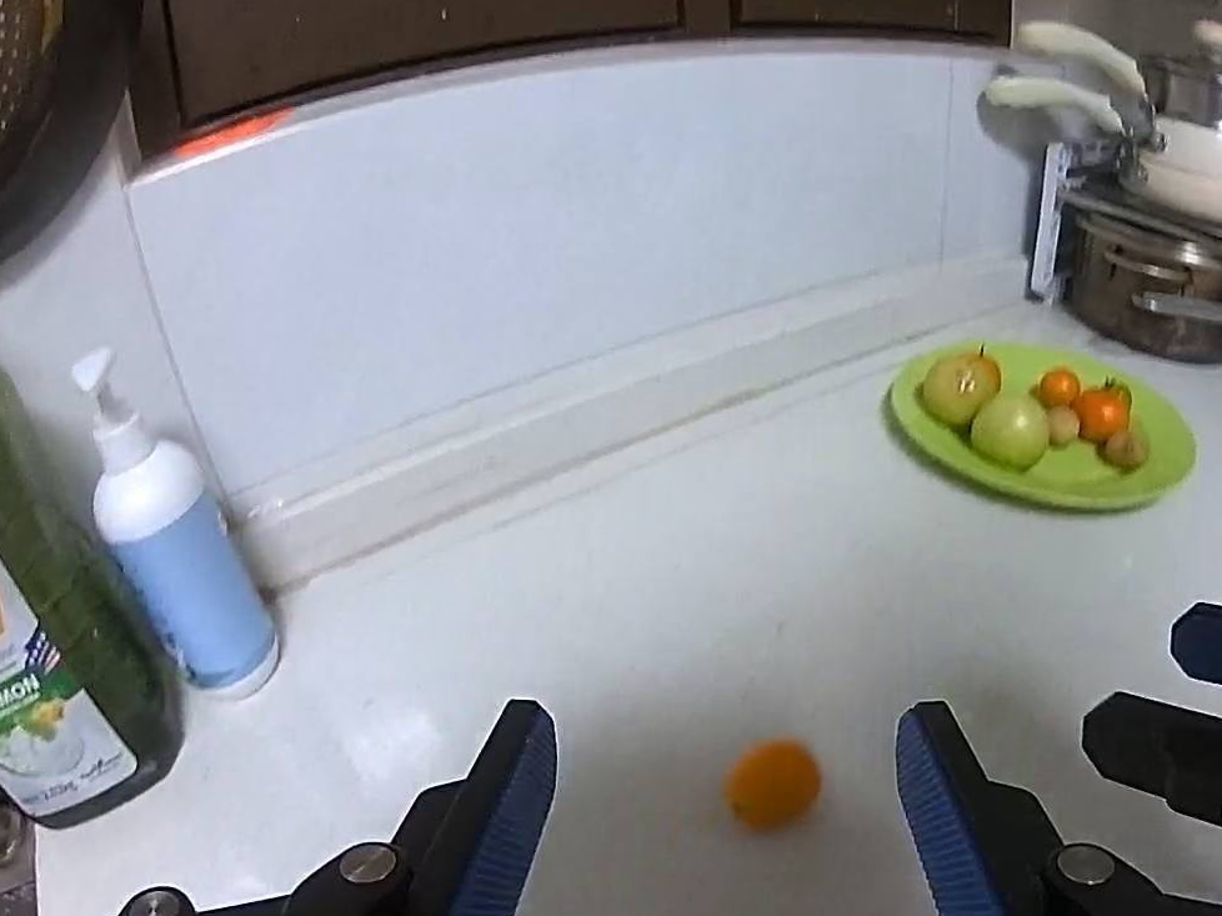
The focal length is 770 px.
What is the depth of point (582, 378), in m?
0.482
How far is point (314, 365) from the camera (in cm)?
37.2
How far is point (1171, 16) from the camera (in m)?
0.548
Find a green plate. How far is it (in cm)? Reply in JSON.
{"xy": [1071, 476], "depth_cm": 46.2}
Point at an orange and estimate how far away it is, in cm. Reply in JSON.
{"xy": [772, 786], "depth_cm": 27.2}
